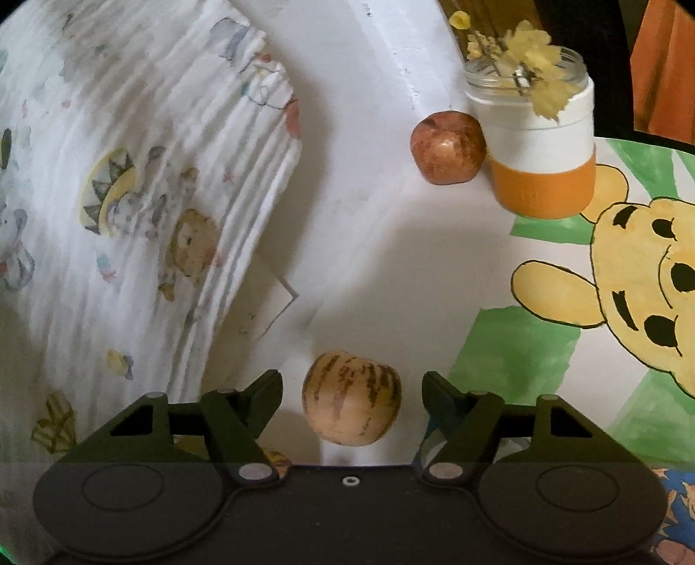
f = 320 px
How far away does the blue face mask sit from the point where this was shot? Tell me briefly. I don't see any blue face mask in this image.
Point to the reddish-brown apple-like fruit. (448, 148)
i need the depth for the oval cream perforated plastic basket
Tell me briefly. I don't see the oval cream perforated plastic basket anywhere in the frame.
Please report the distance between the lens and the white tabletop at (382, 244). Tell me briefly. Approximately 24.9 cm.
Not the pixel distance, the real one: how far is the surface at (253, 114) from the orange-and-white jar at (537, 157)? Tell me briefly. ~16.0 cm
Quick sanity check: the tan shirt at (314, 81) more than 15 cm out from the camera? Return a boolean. This image doesn't seem to have a tan shirt in it.
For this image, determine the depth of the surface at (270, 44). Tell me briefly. The camera is 15.8 cm from the surface at (270, 44).
